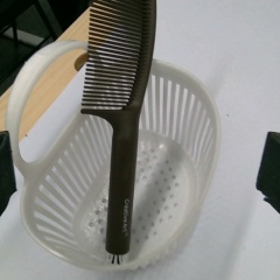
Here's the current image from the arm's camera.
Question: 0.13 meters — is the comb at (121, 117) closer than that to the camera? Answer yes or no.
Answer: No.

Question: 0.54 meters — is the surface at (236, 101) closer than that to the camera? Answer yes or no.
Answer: Yes.

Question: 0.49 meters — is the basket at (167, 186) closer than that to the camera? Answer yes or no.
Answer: Yes.

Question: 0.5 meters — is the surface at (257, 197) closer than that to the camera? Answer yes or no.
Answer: Yes.

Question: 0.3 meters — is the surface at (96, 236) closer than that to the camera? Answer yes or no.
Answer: Yes.

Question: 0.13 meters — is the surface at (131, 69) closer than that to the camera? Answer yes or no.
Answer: No.

